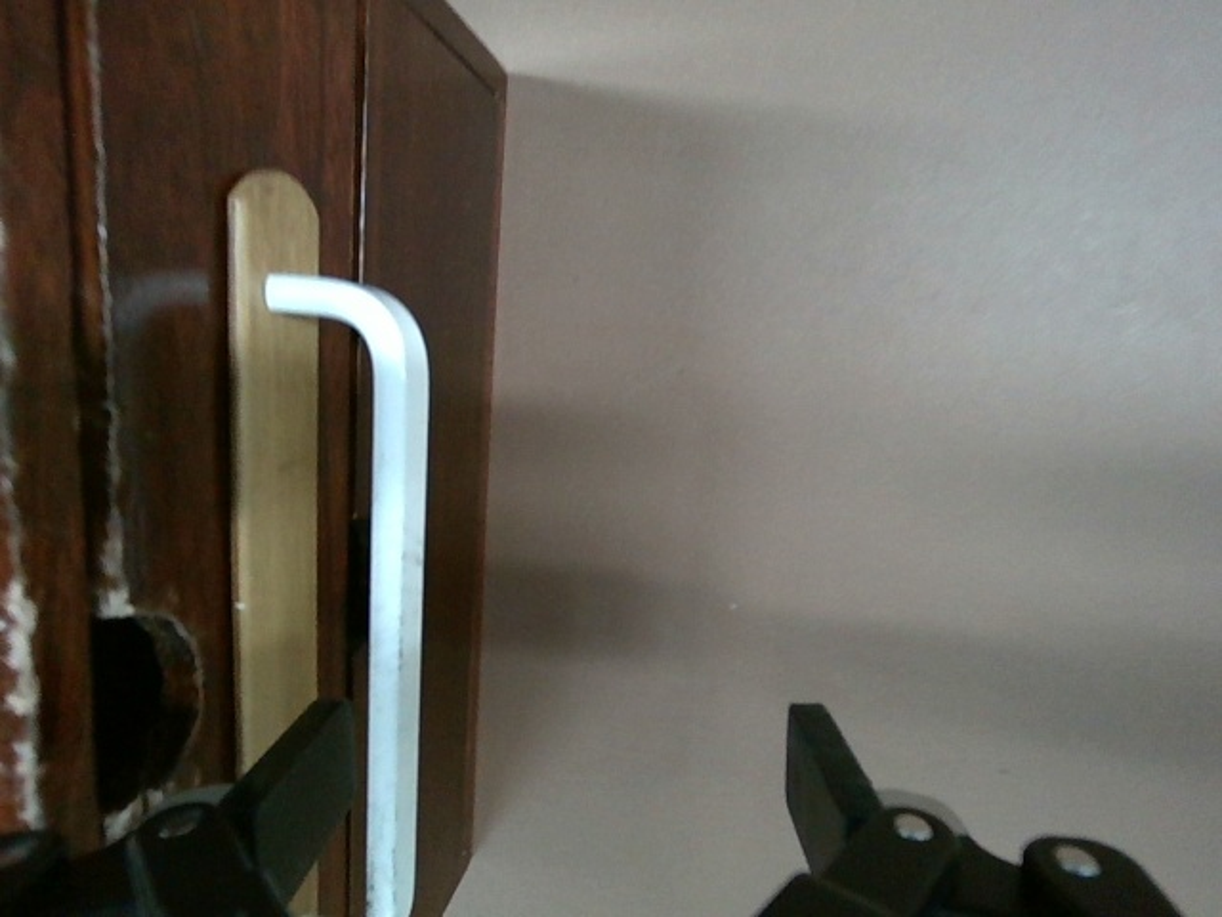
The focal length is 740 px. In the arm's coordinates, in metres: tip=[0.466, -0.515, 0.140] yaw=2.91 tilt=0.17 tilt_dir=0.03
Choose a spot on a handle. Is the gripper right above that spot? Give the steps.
Handle: at (390, 572)
Spot straight below the gripper: (648, 570)
Gap right in the picture ≈ -0.035 m
Gap up in the picture ≈ 0.042 m
Picture right, in the arm's axes = (cos(yaw), sin(yaw)) = (cos(2.91), sin(2.91)) = (-0.973, 0.230)
Picture up, in the arm's axes = (-sin(yaw), cos(yaw)) = (-0.230, -0.973)
Move = gap right * picture right + gap up * picture up = -0.035 * (-0.973, 0.230) + 0.042 * (-0.230, -0.973) = (0.024, -0.049) m
New position = tip + move = (0.466, -0.515) + (0.024, -0.049) = (0.490, -0.564) m
Length of the move = sqrt(0.024^2 + (-0.049)^2) = 0.055 m
Lined up (within 0.02 m)? 0.055 >= 0.02, so no
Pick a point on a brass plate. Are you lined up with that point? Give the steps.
Brass plate: at (273, 478)
Spot straight below the gripper: (648, 570)
Gap right in the picture ≈ -0.063 m
Gap up in the picture ≈ 0.060 m
Picture right, in the arm's axes = (cos(yaw), sin(yaw)) = (cos(2.91), sin(2.91)) = (-0.973, 0.230)
Picture up, in the arm's axes = (-sin(yaw), cos(yaw)) = (-0.230, -0.973)
Move = gap right * picture right + gap up * picture up = -0.063 * (-0.973, 0.230) + 0.060 * (-0.230, -0.973) = (0.047, -0.073) m
New position = tip + move = (0.466, -0.515) + (0.047, -0.073) = (0.513, -0.588) m
Length of the move = sqrt(0.047^2 + (-0.073)^2) = 0.087 m
Lined up (within 0.02 m)? 0.087 >= 0.02, so no
